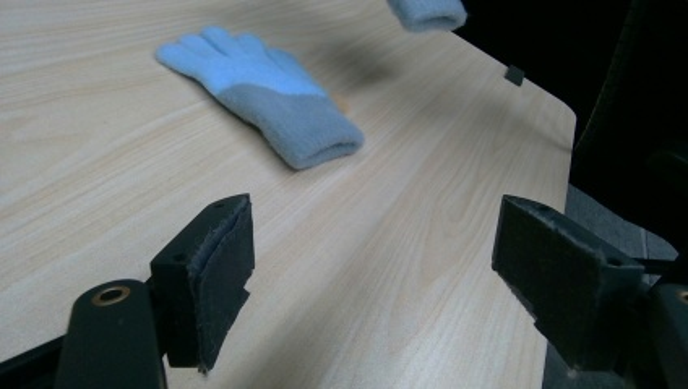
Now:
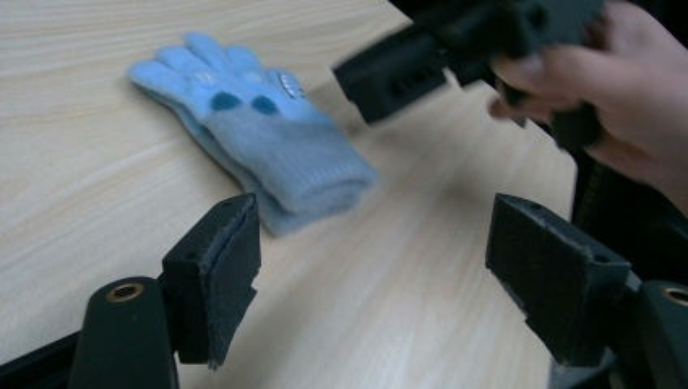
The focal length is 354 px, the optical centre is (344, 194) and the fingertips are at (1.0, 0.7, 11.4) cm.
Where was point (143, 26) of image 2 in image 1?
[163, 21]
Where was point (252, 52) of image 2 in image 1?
[257, 37]
